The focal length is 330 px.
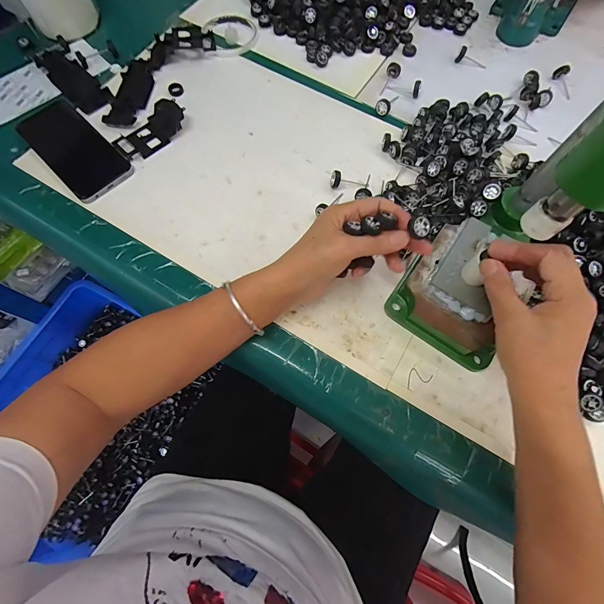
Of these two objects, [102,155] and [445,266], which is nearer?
[445,266]

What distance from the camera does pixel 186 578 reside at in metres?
0.244

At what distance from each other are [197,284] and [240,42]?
395 mm

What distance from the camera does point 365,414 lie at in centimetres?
32.4

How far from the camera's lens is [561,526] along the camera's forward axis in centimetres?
23.0

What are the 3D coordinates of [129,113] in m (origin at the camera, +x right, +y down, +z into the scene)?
(-0.228, -0.248, 0.438)

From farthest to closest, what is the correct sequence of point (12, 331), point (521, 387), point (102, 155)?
point (12, 331), point (102, 155), point (521, 387)

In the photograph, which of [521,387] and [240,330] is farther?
[240,330]

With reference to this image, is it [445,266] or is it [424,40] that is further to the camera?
[424,40]

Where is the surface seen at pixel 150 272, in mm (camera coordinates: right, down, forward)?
(-169, -33, 371)

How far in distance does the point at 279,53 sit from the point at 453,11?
28.6 centimetres

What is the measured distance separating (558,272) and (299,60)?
461 millimetres

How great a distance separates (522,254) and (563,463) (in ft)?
0.512

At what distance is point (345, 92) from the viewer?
47.7 cm

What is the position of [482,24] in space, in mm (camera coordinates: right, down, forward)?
(283, -437, 522)

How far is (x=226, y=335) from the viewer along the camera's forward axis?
0.313 m

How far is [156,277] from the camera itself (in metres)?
0.368

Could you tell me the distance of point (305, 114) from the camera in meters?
0.465

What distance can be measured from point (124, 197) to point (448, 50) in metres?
0.514

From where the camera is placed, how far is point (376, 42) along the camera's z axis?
1.635 feet

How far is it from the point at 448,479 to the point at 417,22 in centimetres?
64.0

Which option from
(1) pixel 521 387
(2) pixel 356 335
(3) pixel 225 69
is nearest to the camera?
(1) pixel 521 387

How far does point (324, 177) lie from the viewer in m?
0.421
